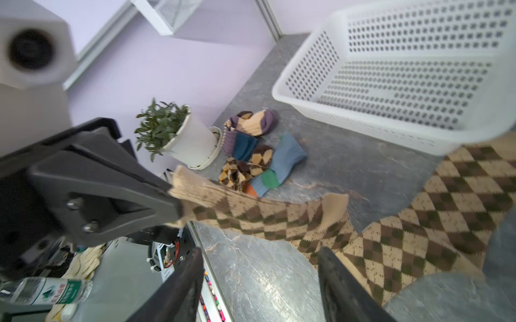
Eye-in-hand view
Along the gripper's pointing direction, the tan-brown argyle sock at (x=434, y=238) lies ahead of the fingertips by 103 millimeters.
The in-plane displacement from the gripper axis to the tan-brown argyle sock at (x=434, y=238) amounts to 224 millimeters right and 104 millimeters down.
